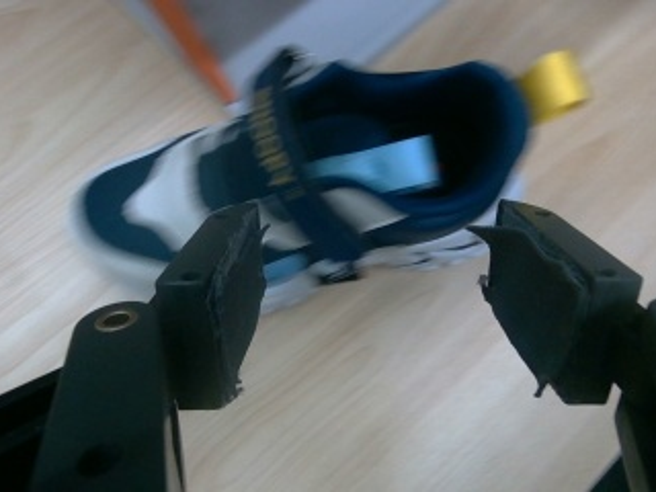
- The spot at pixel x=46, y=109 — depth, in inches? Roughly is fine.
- 11 inches
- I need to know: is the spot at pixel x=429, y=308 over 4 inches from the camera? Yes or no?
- yes
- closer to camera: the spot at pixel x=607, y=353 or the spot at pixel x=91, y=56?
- the spot at pixel x=607, y=353
